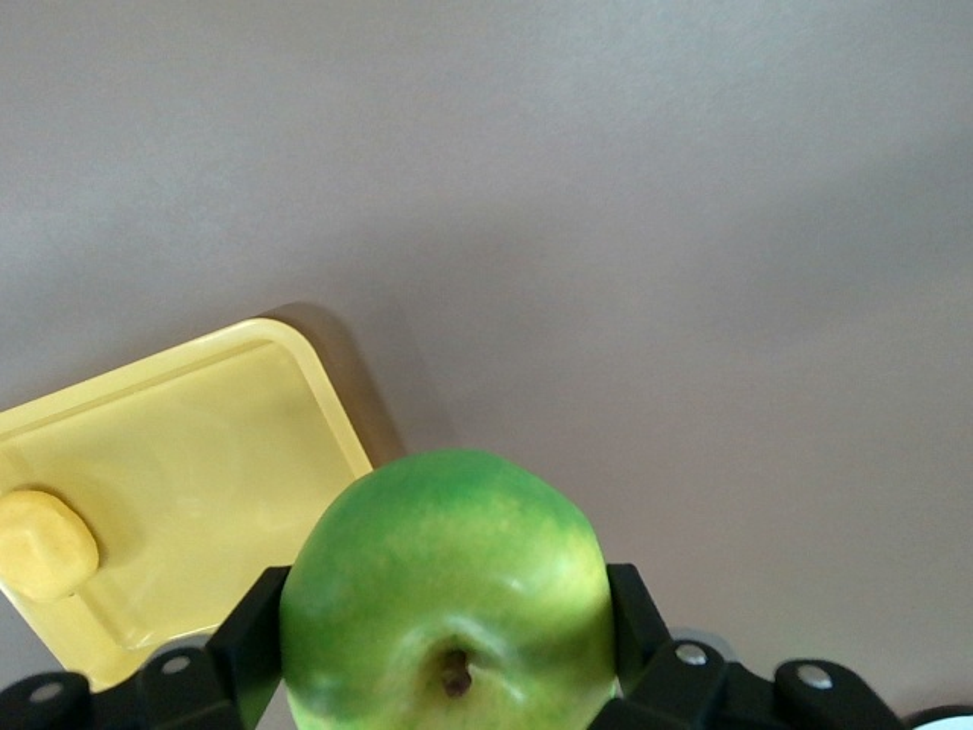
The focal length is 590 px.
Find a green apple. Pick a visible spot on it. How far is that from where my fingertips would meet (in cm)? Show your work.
Where the fingertips would meet: pixel (451, 581), depth ≈ 16.4 cm
Green apple: pixel (447, 599), depth ≈ 11.9 cm
Forward = object depth − fingertip depth = 11.9 − 16.4 = -4.5 cm
Right of the fingertips ≈ 0.2 cm
Down from the fingertips ≈ -1.2 cm
Straight-line distance = √(forward² + right² + down²) = √((-4.5)² + 0.2² + (-1.2)²) = 4.7 cm
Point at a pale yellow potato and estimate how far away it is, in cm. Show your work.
Pixel: (49, 548)
Opposite edges: (49, 495), (49, 599)
Span in the image = 599 − 495 = 104 px
True span ≈ 7.7 cm
Depth = focal length × true span ÷ span in the image = 590 × 7.7 ÷ 104 = 43.7 cm
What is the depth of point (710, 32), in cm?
33.2
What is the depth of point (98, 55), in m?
0.35
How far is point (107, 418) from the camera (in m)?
0.42
